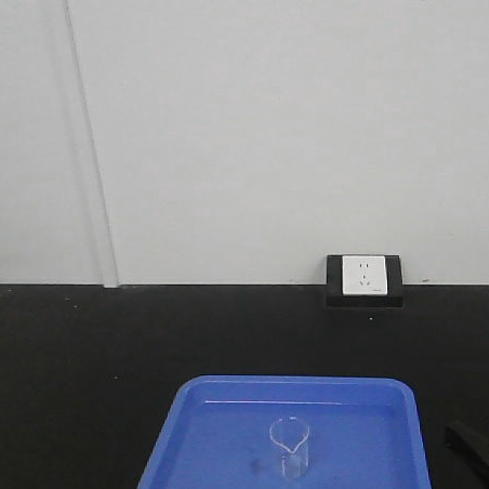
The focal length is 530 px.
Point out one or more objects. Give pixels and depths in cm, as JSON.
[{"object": "blue plastic tray", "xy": [220, 433], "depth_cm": 72.5}]
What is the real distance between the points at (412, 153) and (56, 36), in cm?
63.8
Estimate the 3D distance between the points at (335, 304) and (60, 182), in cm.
57.0
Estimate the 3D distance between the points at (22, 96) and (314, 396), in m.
0.72
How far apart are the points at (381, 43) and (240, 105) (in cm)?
26.4
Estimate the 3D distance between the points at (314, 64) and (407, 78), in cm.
16.3
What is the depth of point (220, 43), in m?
0.90
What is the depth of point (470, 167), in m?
0.99
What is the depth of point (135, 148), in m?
0.98
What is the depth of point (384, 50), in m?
0.91
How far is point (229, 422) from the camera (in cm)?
74.4
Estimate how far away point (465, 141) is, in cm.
97.3
